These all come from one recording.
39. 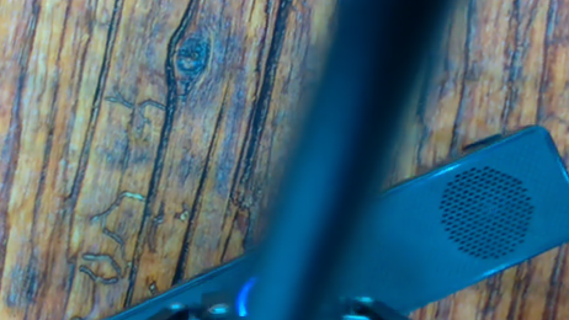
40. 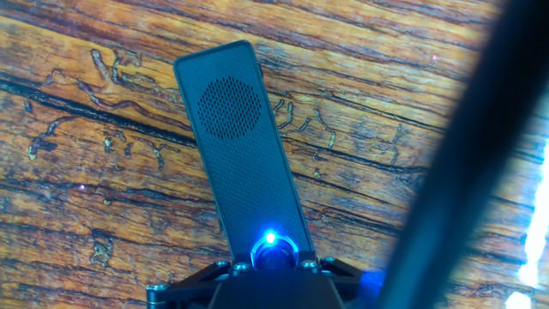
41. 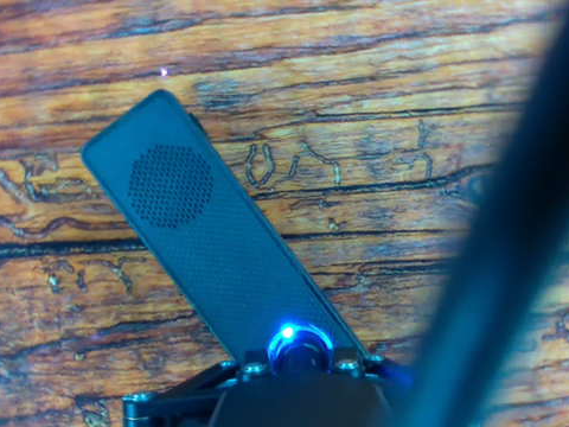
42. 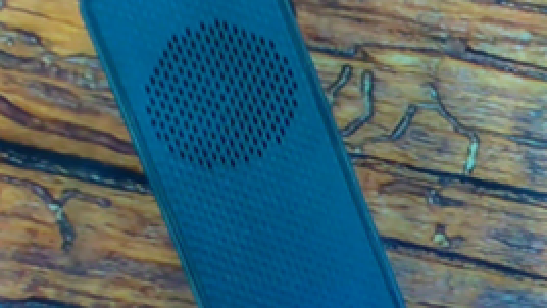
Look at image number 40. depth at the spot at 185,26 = 0.330m
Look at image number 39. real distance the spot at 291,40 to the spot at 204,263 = 0.146m
